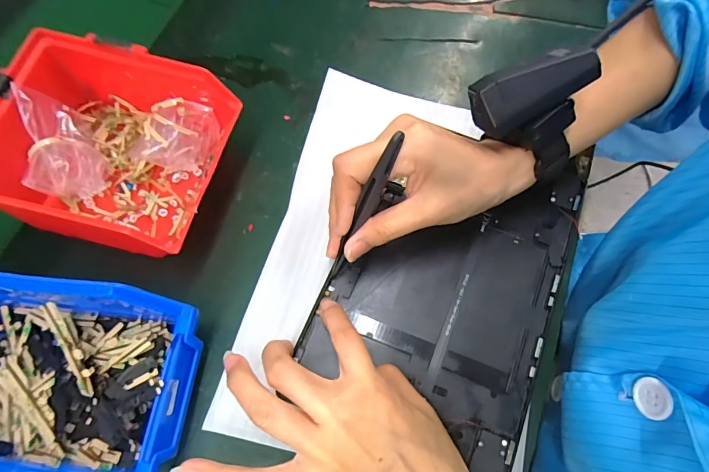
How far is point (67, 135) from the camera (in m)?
0.244
